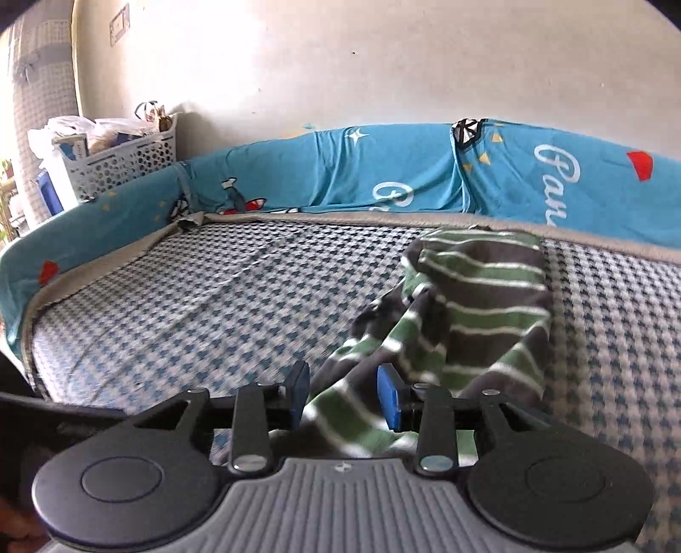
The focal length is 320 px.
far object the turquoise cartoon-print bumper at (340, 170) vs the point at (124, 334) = the turquoise cartoon-print bumper at (340, 170)
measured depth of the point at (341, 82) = 580 millimetres
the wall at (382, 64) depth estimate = 524 millimetres
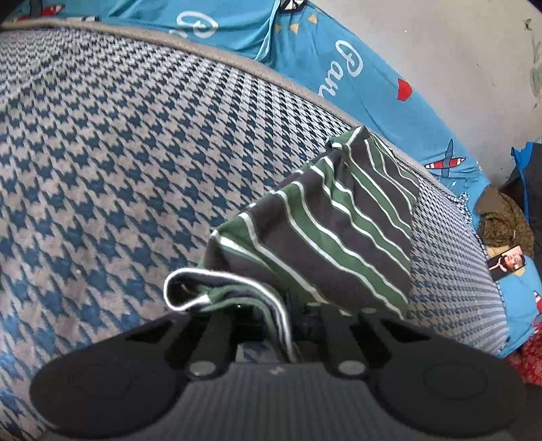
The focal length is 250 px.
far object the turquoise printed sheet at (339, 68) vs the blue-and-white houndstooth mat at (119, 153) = the turquoise printed sheet
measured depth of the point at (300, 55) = 387 millimetres
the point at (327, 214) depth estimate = 253 millimetres
